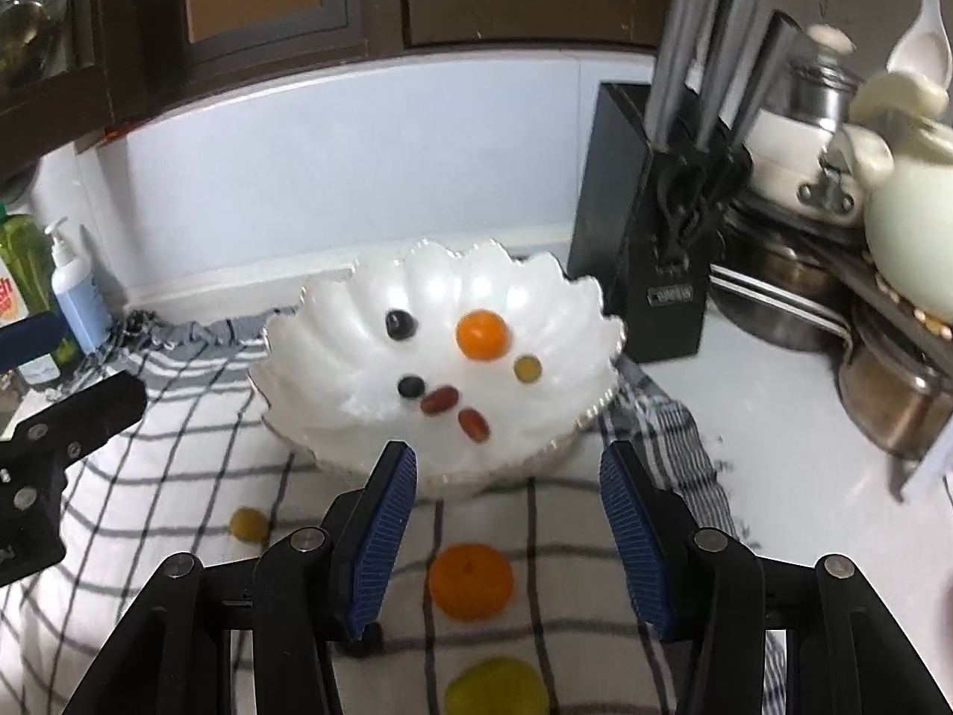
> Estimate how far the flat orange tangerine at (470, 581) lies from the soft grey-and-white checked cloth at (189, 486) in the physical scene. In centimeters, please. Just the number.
24.7
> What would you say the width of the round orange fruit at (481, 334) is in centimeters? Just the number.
4.6
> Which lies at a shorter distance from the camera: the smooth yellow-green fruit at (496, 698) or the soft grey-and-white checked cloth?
smooth yellow-green fruit
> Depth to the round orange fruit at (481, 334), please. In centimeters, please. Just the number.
38.7
